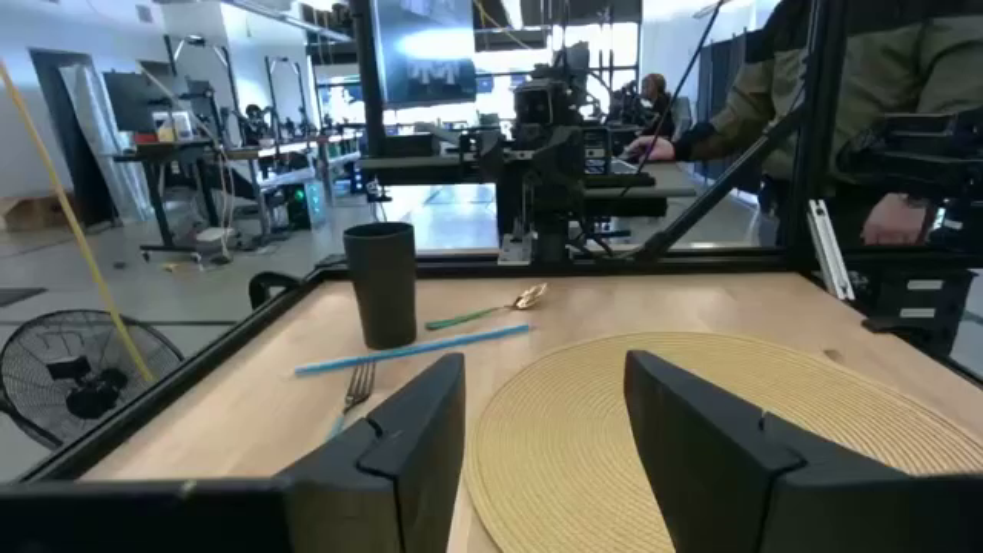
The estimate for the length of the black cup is 140mm.
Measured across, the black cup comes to 63mm.
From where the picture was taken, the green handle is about 607mm away.
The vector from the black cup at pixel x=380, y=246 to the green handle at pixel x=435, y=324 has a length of 139mm.
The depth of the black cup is 509mm.
